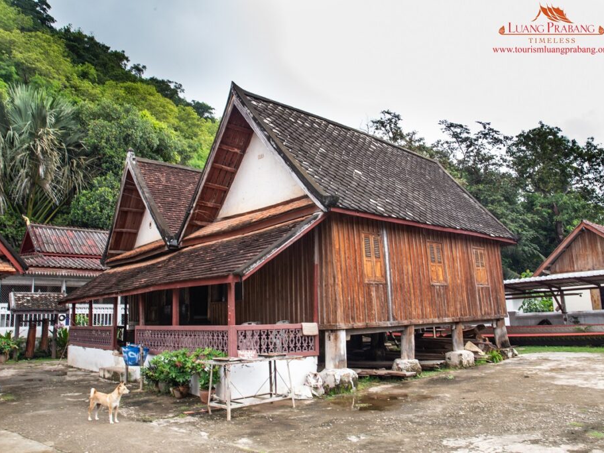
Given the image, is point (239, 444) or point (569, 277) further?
point (569, 277)

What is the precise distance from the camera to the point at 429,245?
14.0 metres

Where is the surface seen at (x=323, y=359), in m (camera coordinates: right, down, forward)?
(0.56, 3.50, 13.62)

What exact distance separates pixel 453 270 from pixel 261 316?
226 inches

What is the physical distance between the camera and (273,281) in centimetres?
1262

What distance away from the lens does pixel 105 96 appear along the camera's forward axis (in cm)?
4360

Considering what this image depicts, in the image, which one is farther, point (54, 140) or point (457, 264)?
point (54, 140)

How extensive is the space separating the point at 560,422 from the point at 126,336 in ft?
43.6

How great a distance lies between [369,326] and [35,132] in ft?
96.2

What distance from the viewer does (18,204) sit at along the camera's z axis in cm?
3382

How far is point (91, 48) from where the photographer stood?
51400mm

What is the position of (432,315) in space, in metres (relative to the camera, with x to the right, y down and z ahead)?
(3.46, 2.35, 13.68)

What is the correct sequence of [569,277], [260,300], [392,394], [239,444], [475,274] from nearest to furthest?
1. [239,444]
2. [392,394]
3. [260,300]
4. [475,274]
5. [569,277]

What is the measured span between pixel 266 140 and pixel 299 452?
25.1 feet

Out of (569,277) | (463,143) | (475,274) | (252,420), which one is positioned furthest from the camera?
(463,143)

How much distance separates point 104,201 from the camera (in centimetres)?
3215

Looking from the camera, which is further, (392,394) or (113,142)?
(113,142)

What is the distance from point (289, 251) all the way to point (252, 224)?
1.33 meters

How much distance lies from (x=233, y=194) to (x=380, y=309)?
539 cm

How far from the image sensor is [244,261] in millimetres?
10168

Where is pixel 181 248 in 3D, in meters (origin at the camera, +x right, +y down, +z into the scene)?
(-3.56, 0.65, 15.29)

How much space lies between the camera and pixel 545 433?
704 centimetres

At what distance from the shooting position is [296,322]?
1177 centimetres
